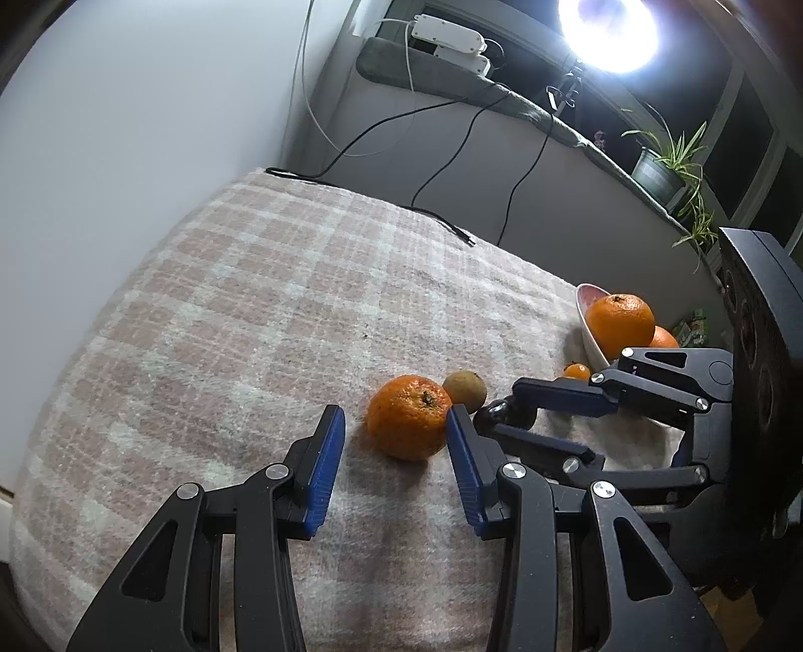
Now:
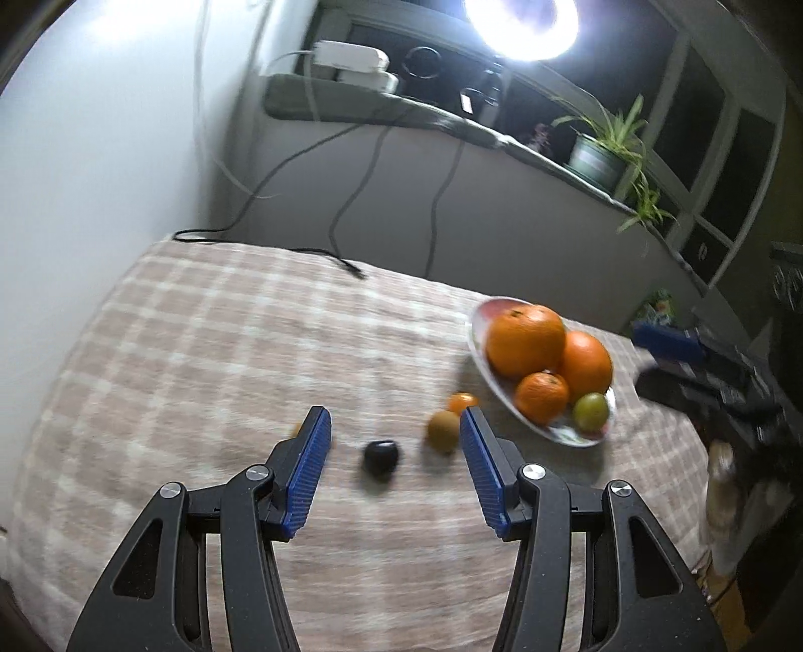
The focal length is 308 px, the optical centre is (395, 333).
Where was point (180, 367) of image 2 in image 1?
[299, 300]
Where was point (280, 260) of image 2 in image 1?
[390, 212]
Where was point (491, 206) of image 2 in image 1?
[563, 202]
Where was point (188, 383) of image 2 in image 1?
[313, 318]
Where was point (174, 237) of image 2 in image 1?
[268, 171]
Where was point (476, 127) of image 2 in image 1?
[560, 125]
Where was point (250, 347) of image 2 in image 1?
[379, 290]
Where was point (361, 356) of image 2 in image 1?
[487, 317]
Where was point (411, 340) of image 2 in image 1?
[523, 310]
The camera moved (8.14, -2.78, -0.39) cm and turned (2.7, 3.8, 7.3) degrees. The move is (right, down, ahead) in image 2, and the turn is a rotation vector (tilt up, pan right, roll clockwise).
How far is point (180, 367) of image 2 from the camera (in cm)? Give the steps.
Same point in image 1: (299, 300)
Lens distortion: too large to triangulate
Depth: about 17.7 cm
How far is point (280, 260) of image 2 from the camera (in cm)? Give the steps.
Same point in image 1: (390, 212)
Lens distortion: too large to triangulate
Depth: about 29.8 cm
